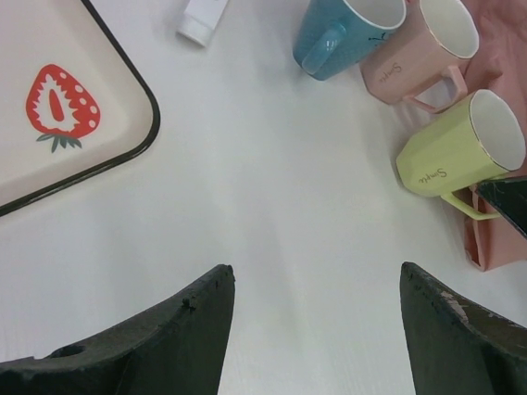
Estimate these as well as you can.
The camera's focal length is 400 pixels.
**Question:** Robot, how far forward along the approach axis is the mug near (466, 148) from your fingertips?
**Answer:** The mug near (466, 148) is 20.0 cm ahead.

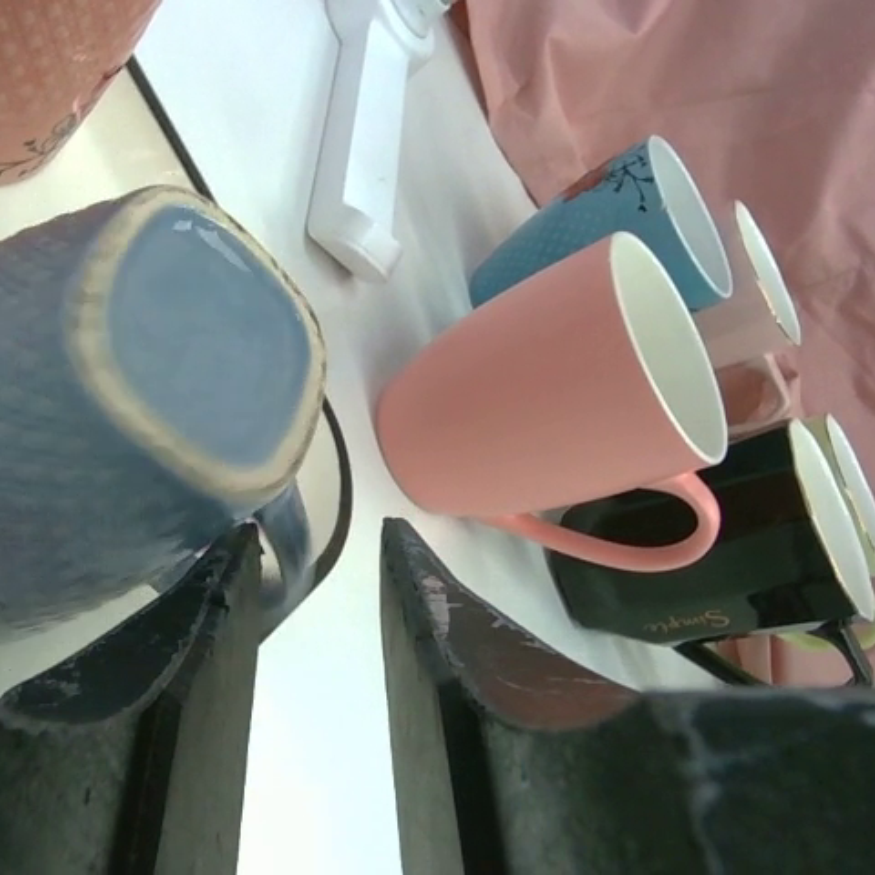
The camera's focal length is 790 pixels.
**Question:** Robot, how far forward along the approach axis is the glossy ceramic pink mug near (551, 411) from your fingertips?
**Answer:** The glossy ceramic pink mug near (551, 411) is 8.0 cm ahead.

